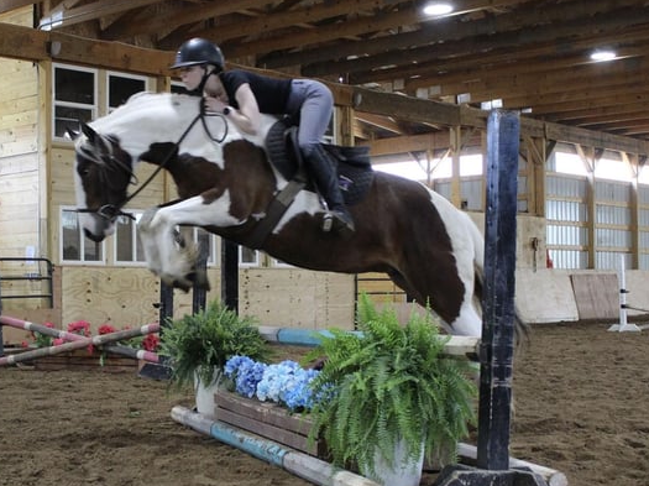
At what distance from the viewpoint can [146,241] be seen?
3714mm

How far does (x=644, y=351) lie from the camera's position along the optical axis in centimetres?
948

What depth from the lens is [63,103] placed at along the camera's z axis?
36.7 ft

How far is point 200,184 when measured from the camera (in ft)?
12.7

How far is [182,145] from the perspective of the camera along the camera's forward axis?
3.87m

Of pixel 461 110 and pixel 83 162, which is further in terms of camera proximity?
pixel 461 110

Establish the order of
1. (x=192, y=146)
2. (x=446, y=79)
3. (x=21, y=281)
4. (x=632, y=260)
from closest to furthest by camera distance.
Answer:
1. (x=192, y=146)
2. (x=21, y=281)
3. (x=446, y=79)
4. (x=632, y=260)

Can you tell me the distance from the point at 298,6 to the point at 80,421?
26.9ft

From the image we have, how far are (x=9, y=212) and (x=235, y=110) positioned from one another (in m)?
8.32

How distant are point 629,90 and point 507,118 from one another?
46.3ft

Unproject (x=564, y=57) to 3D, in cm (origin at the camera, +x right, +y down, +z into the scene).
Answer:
(402, -311, 1430)

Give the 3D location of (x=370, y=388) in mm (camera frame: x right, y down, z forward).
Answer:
(168, 538, 3093)

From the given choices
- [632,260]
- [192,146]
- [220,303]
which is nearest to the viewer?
[192,146]

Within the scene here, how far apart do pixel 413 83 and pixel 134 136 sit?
12.5 meters

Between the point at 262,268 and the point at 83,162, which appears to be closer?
the point at 83,162

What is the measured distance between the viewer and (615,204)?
21060 mm

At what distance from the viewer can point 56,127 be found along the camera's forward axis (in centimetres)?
1103

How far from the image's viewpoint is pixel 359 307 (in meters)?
3.46

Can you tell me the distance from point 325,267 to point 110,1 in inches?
315

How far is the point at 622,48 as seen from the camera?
13661mm

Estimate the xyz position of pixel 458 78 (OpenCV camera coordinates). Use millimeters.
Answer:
(2439, -3007, 15508)

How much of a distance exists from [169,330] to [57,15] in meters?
8.32
